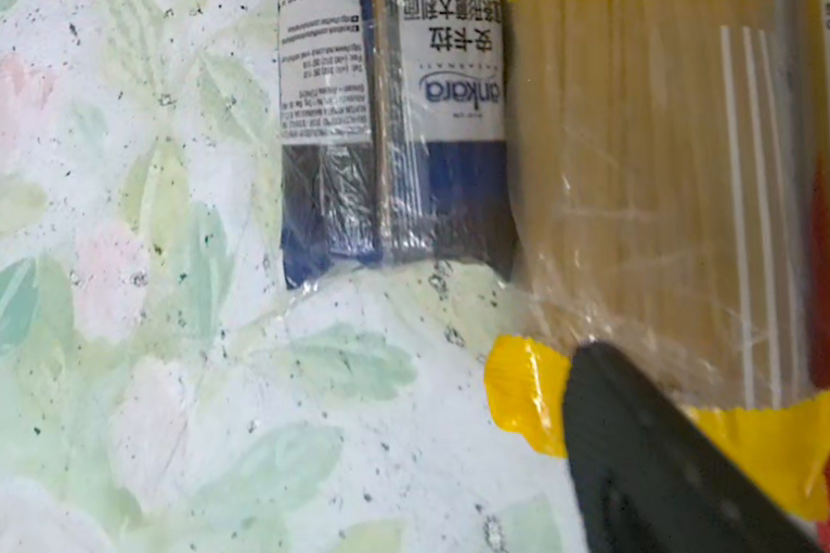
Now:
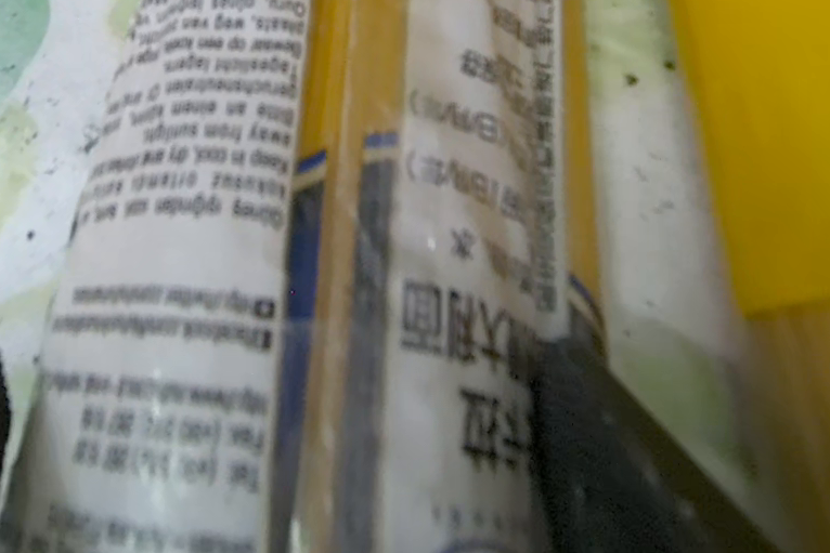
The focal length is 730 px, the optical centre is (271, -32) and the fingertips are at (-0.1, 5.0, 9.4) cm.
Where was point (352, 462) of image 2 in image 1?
[391, 57]
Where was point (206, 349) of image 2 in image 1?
[338, 35]
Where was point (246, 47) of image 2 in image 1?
out of view
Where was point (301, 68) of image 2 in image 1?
out of view
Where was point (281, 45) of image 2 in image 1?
out of view
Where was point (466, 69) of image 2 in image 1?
out of view
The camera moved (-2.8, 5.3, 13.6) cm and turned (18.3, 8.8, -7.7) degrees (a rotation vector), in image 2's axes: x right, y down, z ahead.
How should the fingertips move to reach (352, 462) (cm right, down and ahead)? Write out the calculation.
Match in image 1: (391, 57)
Lens distortion: small
With the camera's turn undone = (391, 57) rotated by (-18.3, -8.8, 7.7) degrees = (253, 319)
Parallax in y = 319 - 462 = -143 px
Pixels from centre = 319 - (-32) = 351 px
Depth = (focal length · move down - pixels from centre · move ahead) / parallax = (730 · 5.3 - 351 · 13.6) / (-143) = (3869 - 4773.6) / (-143) = -904.6 / (-143) = 6.3 cm
Right of the camera ≈ 0.7 cm
Down from the camera ≈ 4.0 cm
From the fingertips = (right, down, depth) - fingertips = (0.7, 4.0, 6.3) - (-0.1, 5.0, 9.4) = (0.8, -1.0, -3.1) cm
Would the fingertips close on that exact spot? no
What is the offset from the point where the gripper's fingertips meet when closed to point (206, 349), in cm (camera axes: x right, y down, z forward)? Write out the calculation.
Match in image 1: (338, 35)
Lens distortion: small, but non-square pixels can throw off triangulation
Depth by eye ≈ 7.6 cm
Right of the camera ≈ -0.7 cm
Down from the camera ≈ 3.7 cm
From the fingertips = (right, down, depth) - fingertips = (-0.7, 3.7, 7.6) - (-0.1, 5.0, 9.4) = (-0.6, -1.3, -1.8) cm
Would the fingertips close on that exact spot? no
